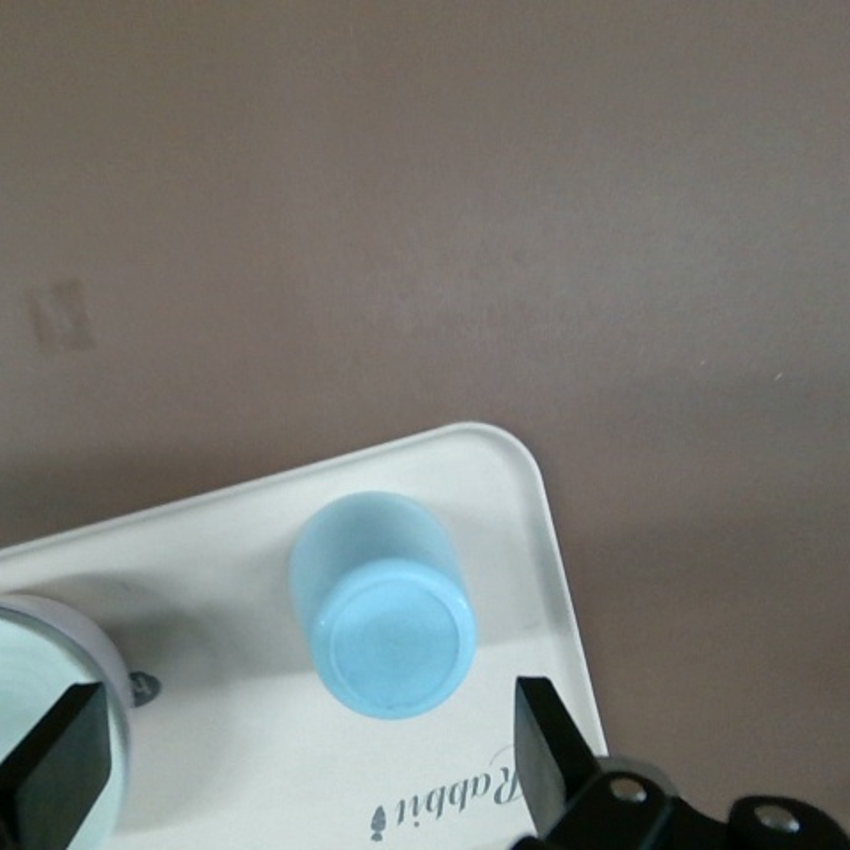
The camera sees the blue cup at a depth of 23 cm.
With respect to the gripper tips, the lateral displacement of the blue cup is 2 cm to the right.
